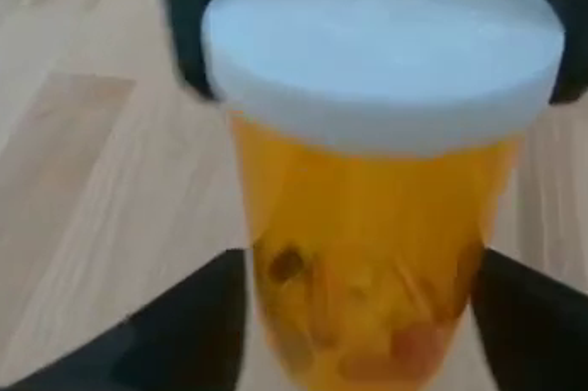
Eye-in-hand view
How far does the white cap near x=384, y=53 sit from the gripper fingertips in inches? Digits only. 2.2
